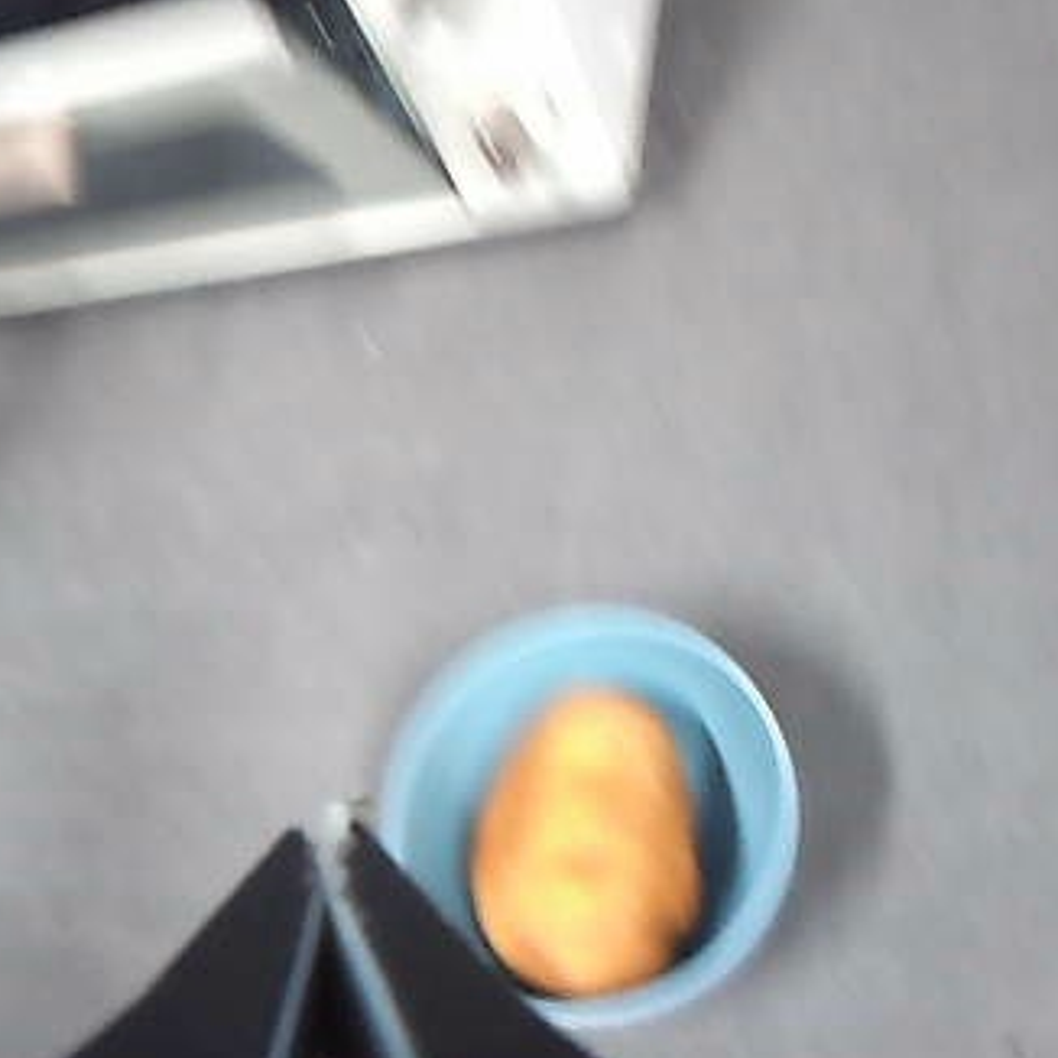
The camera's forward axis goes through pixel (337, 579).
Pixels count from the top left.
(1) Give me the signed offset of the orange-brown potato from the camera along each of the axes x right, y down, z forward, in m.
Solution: (0.068, 0.079, 0.407)
